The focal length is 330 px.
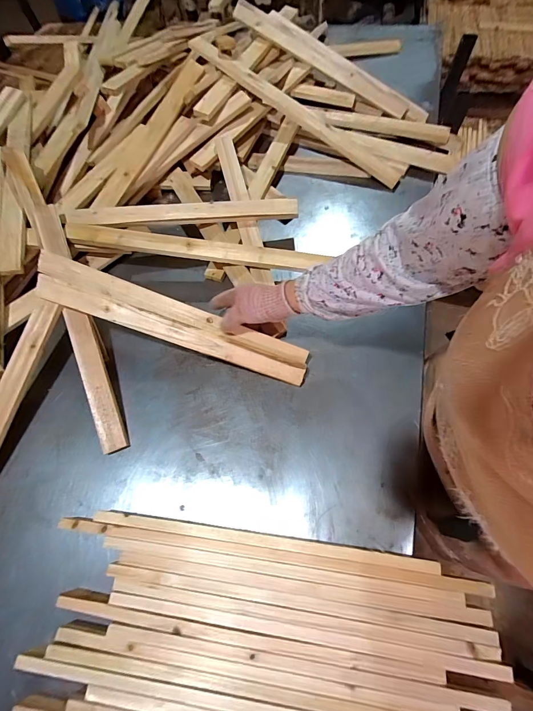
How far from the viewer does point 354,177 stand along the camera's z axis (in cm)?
78.6

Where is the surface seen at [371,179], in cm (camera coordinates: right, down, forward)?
(24.6, -41.4, 77.7)

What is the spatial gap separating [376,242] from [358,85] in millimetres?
679

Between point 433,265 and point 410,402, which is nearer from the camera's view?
point 433,265

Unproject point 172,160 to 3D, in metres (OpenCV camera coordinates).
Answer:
(-0.218, -0.453, 0.769)

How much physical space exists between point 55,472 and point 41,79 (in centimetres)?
122.7

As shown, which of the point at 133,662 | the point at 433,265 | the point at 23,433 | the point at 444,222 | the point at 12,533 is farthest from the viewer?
the point at 23,433

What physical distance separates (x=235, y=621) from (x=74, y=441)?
1.268 ft

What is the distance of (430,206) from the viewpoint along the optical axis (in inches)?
11.96

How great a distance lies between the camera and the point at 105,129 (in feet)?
2.631

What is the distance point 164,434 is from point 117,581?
21.3 cm

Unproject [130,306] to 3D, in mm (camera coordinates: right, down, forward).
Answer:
(-237, -85, 579)

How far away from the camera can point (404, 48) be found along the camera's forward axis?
96.5 cm

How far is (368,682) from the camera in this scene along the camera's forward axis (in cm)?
38.6

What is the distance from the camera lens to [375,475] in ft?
1.707

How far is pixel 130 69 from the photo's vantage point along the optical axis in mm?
812

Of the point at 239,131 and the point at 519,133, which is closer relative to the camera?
the point at 519,133

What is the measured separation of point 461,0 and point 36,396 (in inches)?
98.75

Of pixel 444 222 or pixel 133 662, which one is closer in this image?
pixel 444 222

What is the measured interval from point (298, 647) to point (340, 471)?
0.745 feet

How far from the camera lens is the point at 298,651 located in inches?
15.96

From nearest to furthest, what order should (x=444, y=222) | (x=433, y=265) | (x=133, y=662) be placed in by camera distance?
(x=444, y=222), (x=433, y=265), (x=133, y=662)

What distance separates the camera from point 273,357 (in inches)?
22.81
